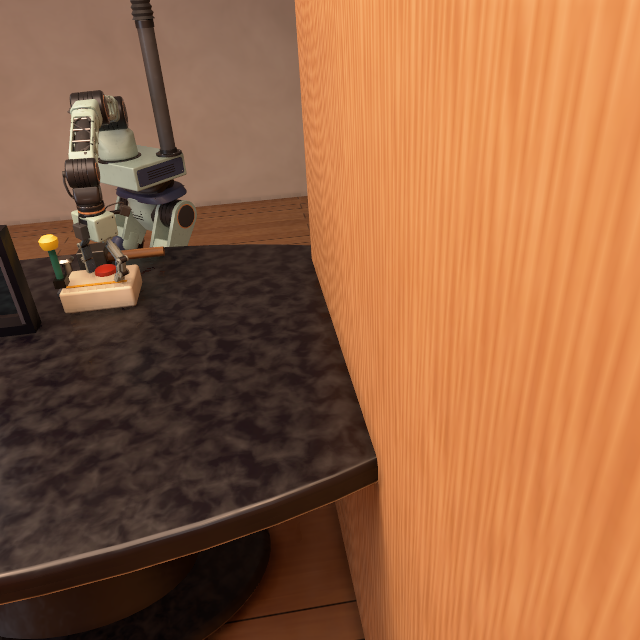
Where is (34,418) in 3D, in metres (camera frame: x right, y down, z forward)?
(-0.552, 0.190, 1.087)

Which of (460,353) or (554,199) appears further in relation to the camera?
(460,353)

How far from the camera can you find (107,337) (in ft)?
4.362

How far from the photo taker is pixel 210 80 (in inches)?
158.02

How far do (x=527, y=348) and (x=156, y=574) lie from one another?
1.500 m

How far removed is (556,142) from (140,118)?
426.3 centimetres

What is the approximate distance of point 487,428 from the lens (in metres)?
0.436

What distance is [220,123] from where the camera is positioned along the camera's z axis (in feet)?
13.681

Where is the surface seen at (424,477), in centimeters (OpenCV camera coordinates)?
(12.0, 18.2, 64.8)

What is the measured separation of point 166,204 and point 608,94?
6.430 feet

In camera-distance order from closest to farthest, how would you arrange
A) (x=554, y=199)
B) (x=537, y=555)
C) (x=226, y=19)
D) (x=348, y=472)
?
1. (x=554, y=199)
2. (x=537, y=555)
3. (x=348, y=472)
4. (x=226, y=19)

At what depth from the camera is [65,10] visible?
3676 mm

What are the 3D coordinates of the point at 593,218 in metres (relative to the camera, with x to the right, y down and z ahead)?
(0.131, -0.048, 0.269)

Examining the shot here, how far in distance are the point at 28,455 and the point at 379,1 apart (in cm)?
91.3

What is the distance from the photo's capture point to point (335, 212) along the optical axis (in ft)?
3.538

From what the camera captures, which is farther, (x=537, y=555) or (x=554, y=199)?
(x=537, y=555)

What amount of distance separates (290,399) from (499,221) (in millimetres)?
777

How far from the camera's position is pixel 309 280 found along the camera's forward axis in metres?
1.529

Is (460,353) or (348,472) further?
(348,472)

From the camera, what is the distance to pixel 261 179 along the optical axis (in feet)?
14.518

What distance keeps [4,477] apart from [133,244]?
1.387 m

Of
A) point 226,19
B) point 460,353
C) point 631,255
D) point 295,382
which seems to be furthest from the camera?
point 226,19

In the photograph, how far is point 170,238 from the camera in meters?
2.034
